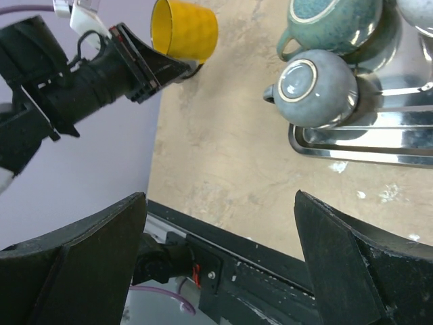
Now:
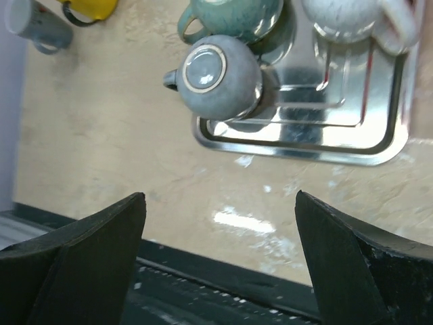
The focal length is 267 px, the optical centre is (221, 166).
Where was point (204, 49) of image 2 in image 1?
[297, 63]
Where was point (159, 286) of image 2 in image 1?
[252, 281]
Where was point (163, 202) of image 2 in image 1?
[260, 204]
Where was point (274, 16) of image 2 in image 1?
[371, 25]
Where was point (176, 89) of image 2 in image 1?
[273, 101]
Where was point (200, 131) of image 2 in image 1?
[295, 138]
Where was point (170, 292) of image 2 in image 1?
[262, 288]
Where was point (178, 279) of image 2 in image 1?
[270, 277]
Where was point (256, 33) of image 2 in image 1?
[353, 44]
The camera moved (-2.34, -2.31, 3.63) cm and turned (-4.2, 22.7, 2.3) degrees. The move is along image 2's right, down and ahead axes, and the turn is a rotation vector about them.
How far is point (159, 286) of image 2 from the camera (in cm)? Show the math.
In image 1: (252, 281)
Lens distortion: small
Without the rotation = (252, 281) rotated by (4.2, -22.7, -2.3) degrees = (149, 262)
Parallax in y = 262 − 286 = -24 px
Pixels from centre = 262 − 166 = 96 px
Depth = (focal length × move down − pixels from centre × move ahead) ÷ parallax = (267 × (-2.31) − 96 × 3.63) ÷ (-24) = (-616.77 − 348.48) ÷ (-24) = -965.25 ÷ (-24) = 40.2 cm
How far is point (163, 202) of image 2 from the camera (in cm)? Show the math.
In image 1: (260, 204)
Lens distortion: small
Without the rotation = (260, 204) rotated by (4.2, -22.7, -2.3) degrees = (154, 185)
Parallax in y = 185 − 202 = -17 px
Pixels from centre = 185 − 166 = 19 px
Depth = (focal length × move down − pixels from centre × move ahead) ÷ parallax = (267 × (-2.31) − 19 × 3.63) ÷ (-17) = (-616.77 − 68.97) ÷ (-17) = -685.74 ÷ (-17) = 40.3 cm
